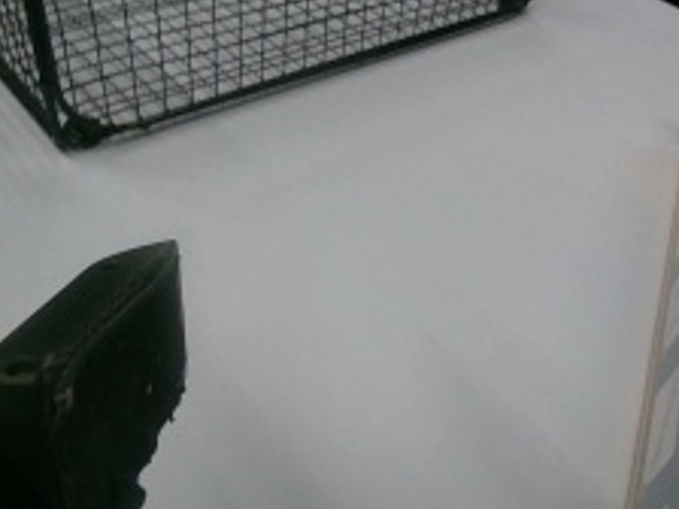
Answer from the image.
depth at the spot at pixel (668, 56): 0.415 meters
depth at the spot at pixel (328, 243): 0.261 meters
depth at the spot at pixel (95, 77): 0.327 meters
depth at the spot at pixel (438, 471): 0.196 meters
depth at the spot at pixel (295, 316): 0.234 meters
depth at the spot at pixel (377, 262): 0.257 meters
